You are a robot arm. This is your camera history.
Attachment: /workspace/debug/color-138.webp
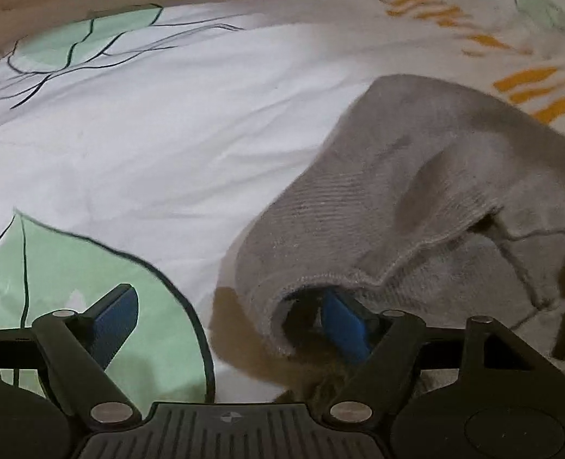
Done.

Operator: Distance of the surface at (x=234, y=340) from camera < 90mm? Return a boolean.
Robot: false
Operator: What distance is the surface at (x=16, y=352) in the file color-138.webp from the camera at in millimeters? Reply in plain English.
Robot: The range from the camera to the surface at (x=16, y=352) in the file color-138.webp is 79mm.
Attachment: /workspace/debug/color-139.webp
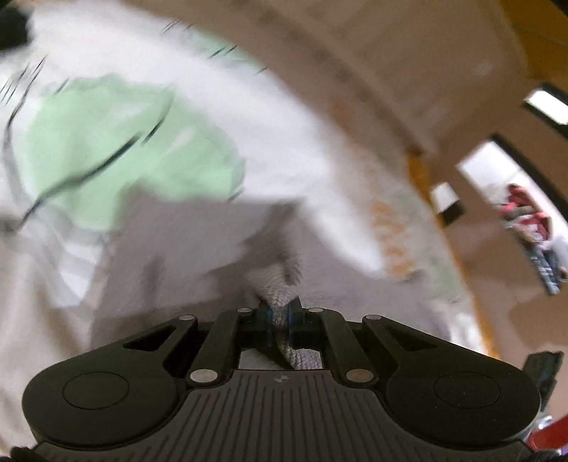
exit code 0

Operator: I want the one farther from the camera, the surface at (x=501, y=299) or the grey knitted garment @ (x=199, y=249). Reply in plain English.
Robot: Of the two, the surface at (x=501, y=299) and the grey knitted garment @ (x=199, y=249), the farther is the surface at (x=501, y=299).
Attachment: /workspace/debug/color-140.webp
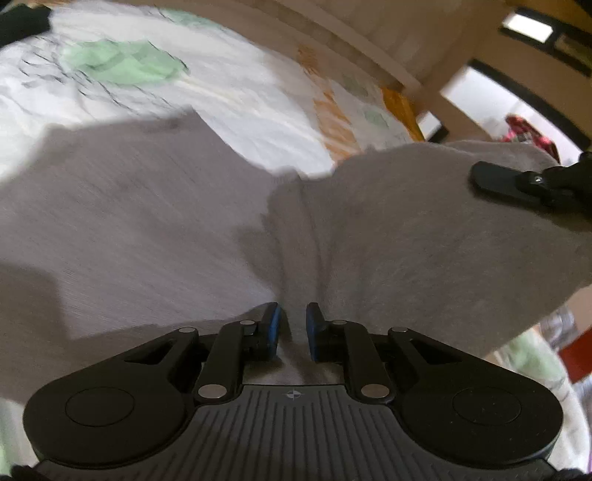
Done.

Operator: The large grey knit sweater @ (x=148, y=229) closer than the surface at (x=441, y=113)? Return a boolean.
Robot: true
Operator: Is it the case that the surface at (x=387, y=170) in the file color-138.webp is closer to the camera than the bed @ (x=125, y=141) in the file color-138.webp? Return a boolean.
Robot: true
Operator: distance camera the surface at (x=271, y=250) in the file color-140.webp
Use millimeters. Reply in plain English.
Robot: The distance from the camera to the surface at (x=271, y=250) in the file color-140.webp is 161mm.
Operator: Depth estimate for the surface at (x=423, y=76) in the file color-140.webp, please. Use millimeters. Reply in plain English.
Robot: The picture puts the surface at (x=423, y=76) in the file color-140.webp at a depth of 1007mm.
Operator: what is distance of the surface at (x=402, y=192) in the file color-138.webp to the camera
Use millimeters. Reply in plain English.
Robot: In camera coordinates, the surface at (x=402, y=192) in the file color-138.webp has a depth of 193mm.
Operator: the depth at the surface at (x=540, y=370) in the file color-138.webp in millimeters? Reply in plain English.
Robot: The surface at (x=540, y=370) in the file color-138.webp sits 71mm from the camera.
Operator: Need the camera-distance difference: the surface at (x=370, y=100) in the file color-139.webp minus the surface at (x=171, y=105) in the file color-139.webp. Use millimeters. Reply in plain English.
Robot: The surface at (x=370, y=100) in the file color-139.webp sits deeper in the scene than the surface at (x=171, y=105) in the file color-139.webp, by 624mm.
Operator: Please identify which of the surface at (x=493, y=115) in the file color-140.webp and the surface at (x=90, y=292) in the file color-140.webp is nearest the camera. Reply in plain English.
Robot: Of the two, the surface at (x=493, y=115) in the file color-140.webp and the surface at (x=90, y=292) in the file color-140.webp, the one nearest the camera is the surface at (x=90, y=292) in the file color-140.webp.
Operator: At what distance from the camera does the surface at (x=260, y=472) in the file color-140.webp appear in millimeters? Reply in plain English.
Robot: The estimated depth of the surface at (x=260, y=472) in the file color-140.webp from the camera is 37mm.
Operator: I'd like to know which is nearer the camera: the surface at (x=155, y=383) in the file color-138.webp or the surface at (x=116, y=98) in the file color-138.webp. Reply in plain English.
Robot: When the surface at (x=155, y=383) in the file color-138.webp and the surface at (x=116, y=98) in the file color-138.webp are compared by distance to the camera, the closer is the surface at (x=155, y=383) in the file color-138.webp.
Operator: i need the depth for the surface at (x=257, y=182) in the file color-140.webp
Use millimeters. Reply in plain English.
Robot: The distance between the lens and the surface at (x=257, y=182) in the file color-140.webp is 195mm.
